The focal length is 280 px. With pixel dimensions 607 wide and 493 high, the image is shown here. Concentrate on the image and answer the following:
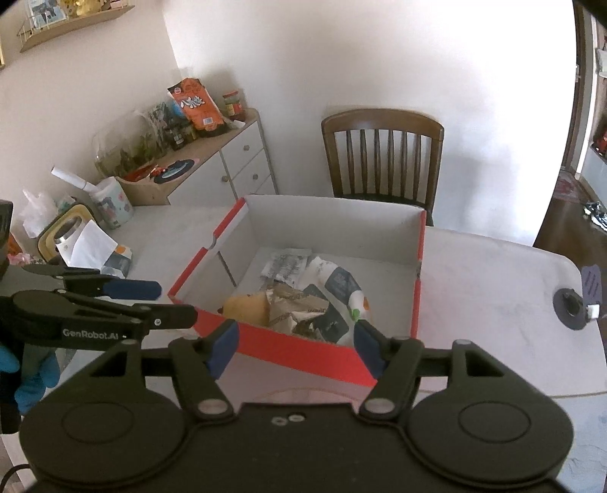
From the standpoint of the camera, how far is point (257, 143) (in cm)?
110.4

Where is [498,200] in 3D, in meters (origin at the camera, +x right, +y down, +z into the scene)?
(0.847, -0.249, 0.955)

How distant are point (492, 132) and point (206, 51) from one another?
117.9 centimetres

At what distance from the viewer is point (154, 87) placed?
0.91m

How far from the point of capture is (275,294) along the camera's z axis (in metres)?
0.36

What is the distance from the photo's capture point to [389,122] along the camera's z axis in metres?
0.90

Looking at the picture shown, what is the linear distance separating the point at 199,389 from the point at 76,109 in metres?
1.03

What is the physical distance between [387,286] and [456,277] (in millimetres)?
115

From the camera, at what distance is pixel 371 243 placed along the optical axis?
413 mm

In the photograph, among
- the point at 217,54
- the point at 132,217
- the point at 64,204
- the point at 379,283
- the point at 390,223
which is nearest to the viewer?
the point at 390,223

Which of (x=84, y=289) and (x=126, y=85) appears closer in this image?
(x=84, y=289)

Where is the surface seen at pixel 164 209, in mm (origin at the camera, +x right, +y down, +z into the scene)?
(-362, -137, 697)

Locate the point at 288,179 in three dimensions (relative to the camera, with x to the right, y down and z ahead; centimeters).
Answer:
(-4.6, -37.8, 129.0)

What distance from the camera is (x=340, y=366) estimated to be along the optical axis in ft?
0.89

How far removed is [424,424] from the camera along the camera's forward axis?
4.7cm

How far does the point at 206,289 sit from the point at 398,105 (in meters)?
0.92

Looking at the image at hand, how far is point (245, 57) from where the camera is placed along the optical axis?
89.6cm

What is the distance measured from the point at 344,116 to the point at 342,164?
8.26 inches

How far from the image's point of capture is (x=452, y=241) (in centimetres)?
43.2

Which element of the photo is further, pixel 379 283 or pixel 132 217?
pixel 132 217

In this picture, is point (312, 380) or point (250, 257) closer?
point (312, 380)

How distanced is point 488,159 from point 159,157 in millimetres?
1263

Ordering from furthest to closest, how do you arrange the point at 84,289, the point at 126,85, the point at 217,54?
1. the point at 217,54
2. the point at 126,85
3. the point at 84,289
